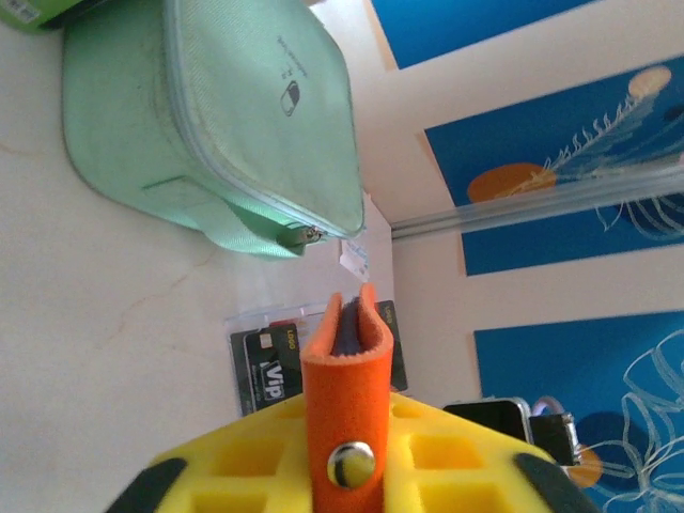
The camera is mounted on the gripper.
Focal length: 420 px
Query: Is the gap between the camera and the point at (x=276, y=72) smaller than 20cm?
Result: no
Query: Where along the depth axis is the card holder at (x=347, y=395), counting from the camera in centimetres?
Result: ~5.6cm
Query: how far is it the card holder at (x=347, y=395) to the point at (x=165, y=46)
Use centimetres.
Result: ~22.3cm
Query: Distance, the point at (x=109, y=96) to the point at (x=152, y=96) in centimetres?
Result: ~2.9cm
Query: Estimate the true distance between the point at (x=633, y=463) and the point at (x=498, y=19). Use centimetres.
Result: ~65.8cm
Query: Determine whether the point at (x=109, y=96) is positioned at a distance of less than 50cm from the camera.
Result: yes
Query: the point at (x=498, y=19) vs the point at (x=152, y=96), which is further away
Result: the point at (x=498, y=19)
